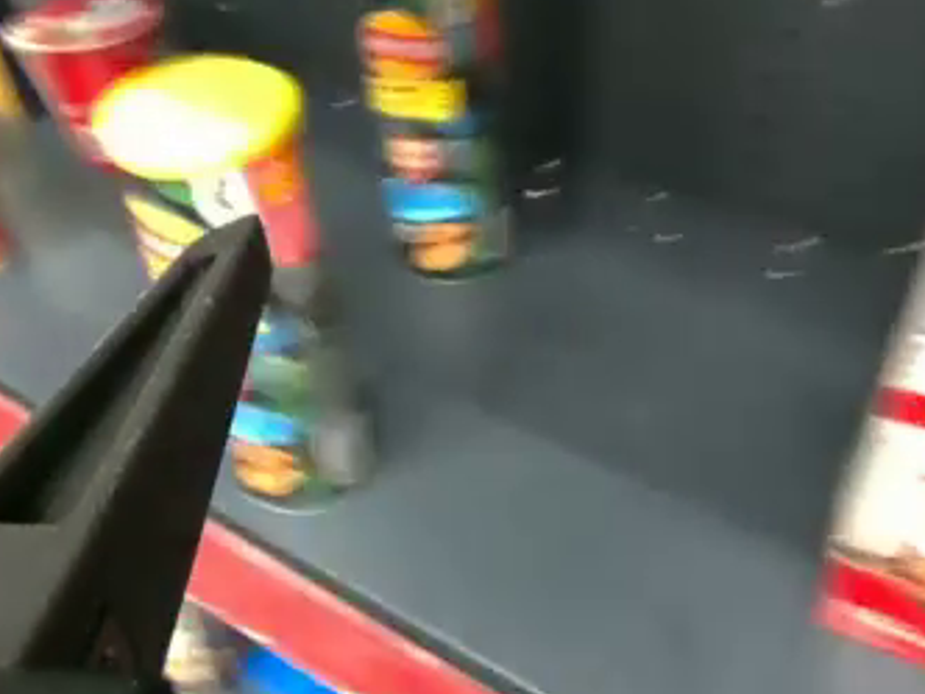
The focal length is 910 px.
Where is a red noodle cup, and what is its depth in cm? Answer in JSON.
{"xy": [87, 37], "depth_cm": 50.8}
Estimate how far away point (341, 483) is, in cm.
43.7
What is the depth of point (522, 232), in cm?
58.5
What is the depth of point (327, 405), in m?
0.404
